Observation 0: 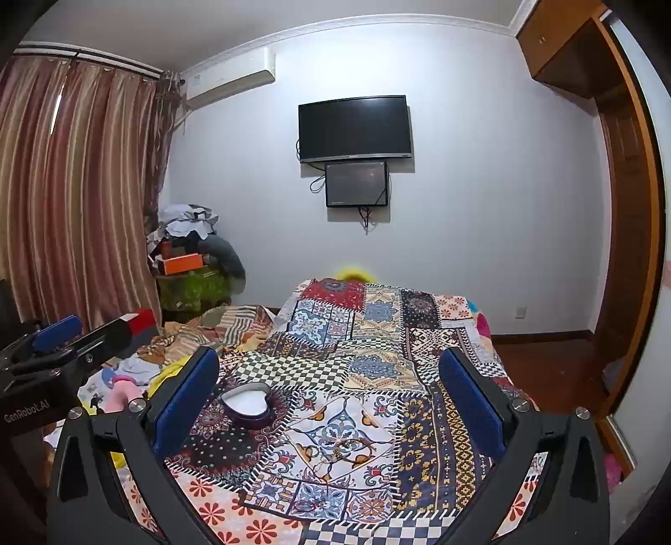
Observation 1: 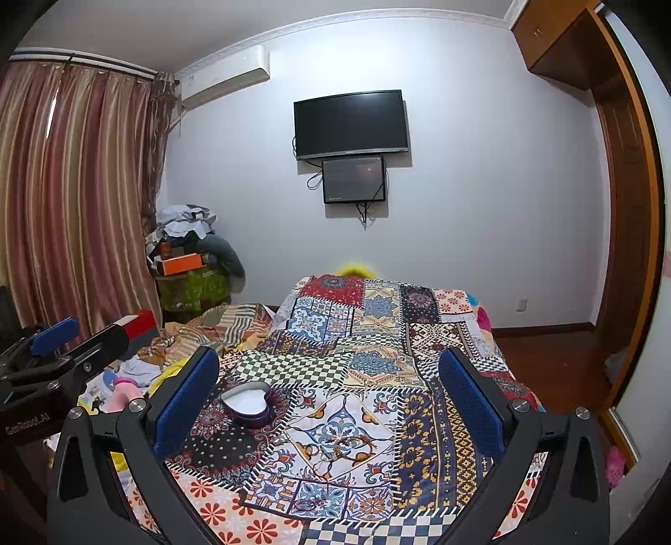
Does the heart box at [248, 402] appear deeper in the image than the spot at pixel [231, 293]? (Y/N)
N

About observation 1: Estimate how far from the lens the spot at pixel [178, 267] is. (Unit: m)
1.54 meters

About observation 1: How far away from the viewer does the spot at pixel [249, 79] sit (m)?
1.51 meters

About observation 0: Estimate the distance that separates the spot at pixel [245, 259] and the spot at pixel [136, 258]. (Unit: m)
0.90 meters

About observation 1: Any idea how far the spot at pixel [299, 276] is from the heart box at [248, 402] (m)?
1.48 meters

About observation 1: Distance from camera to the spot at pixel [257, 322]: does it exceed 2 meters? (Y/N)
N

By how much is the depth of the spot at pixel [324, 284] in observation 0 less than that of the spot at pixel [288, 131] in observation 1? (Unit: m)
0.54 meters

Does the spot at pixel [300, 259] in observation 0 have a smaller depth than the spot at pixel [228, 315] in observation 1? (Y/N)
N

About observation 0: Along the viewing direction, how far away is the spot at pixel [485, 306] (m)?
1.58 meters

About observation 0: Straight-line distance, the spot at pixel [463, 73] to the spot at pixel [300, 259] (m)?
1.84 meters

